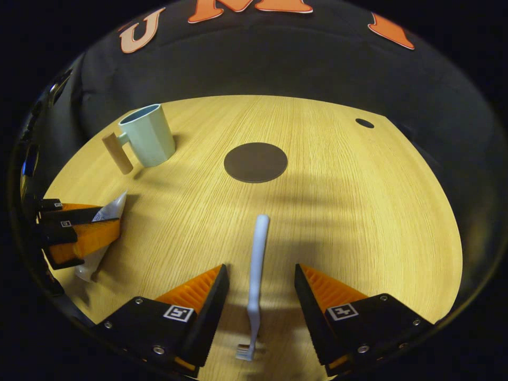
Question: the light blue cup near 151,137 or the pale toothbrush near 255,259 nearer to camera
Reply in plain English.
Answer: Of the light blue cup near 151,137 and the pale toothbrush near 255,259, the shallower in depth is the pale toothbrush.

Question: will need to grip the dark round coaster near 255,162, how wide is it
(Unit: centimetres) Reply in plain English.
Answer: The breadth of the dark round coaster near 255,162 is about 9.0 centimetres.

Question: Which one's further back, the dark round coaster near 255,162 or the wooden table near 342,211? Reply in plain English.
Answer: As for the dark round coaster near 255,162 and the wooden table near 342,211, the farther away is the dark round coaster.

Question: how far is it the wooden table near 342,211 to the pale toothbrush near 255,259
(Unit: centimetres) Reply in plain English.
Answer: Between the wooden table near 342,211 and the pale toothbrush near 255,259, the distance is 11.5 centimetres.

